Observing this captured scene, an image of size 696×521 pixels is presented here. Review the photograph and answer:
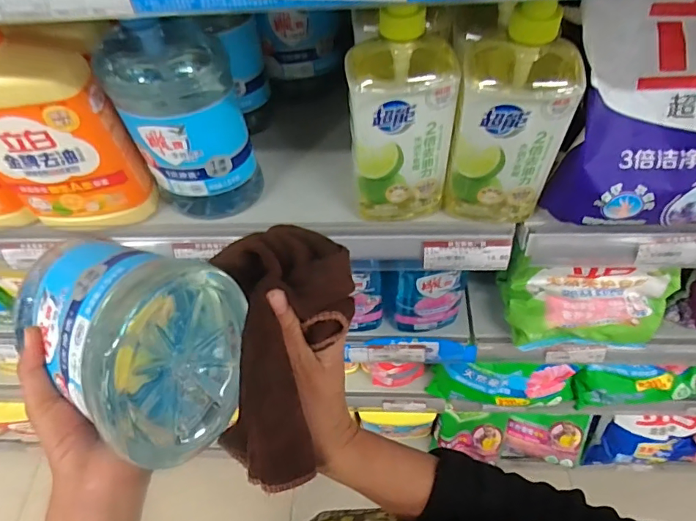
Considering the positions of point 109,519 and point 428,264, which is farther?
point 428,264

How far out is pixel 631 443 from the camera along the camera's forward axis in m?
1.130

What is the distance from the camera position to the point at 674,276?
0.629 meters

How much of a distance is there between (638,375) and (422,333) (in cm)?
47.0

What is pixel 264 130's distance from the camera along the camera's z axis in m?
0.608

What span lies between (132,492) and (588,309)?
0.601m

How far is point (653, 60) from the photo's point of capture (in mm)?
395

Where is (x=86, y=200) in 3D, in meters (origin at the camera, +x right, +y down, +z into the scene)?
(-0.273, -0.063, 0.490)

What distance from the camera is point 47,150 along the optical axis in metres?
0.434

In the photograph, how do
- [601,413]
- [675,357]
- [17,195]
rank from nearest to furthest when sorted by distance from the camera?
[17,195], [675,357], [601,413]

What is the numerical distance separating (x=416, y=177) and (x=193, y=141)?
21.5 centimetres

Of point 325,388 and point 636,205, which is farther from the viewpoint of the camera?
point 636,205

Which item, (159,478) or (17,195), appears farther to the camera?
(159,478)

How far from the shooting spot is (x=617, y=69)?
0.401 meters

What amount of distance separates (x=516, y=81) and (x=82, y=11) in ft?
1.049

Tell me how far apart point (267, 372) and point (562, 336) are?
0.548 metres

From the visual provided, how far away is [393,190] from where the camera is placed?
468 millimetres

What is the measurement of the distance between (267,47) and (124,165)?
22.8 centimetres

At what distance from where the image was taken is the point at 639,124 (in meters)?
0.410

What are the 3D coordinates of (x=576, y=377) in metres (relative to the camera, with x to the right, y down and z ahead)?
(0.445, 0.228, 0.915)

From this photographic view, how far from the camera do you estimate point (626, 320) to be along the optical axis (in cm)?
67.0

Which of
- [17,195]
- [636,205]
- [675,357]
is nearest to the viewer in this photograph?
[636,205]

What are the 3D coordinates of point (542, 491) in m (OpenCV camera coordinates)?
(0.146, 0.173, 0.352)
